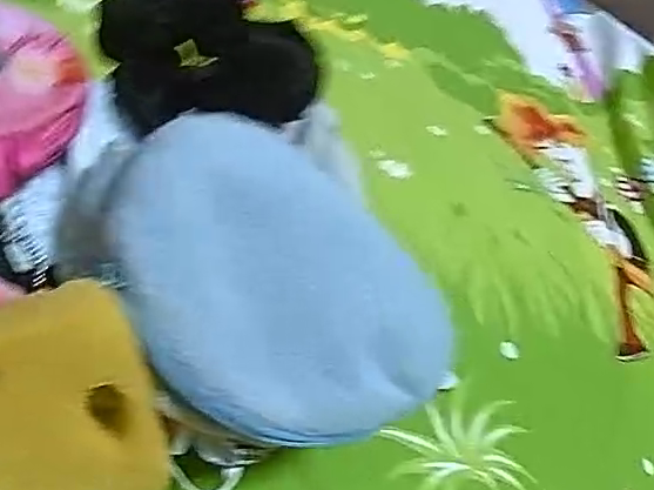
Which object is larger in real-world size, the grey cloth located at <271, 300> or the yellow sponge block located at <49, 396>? grey cloth
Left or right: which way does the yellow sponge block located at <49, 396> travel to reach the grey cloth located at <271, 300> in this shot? right
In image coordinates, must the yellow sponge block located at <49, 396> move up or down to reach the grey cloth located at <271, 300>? up
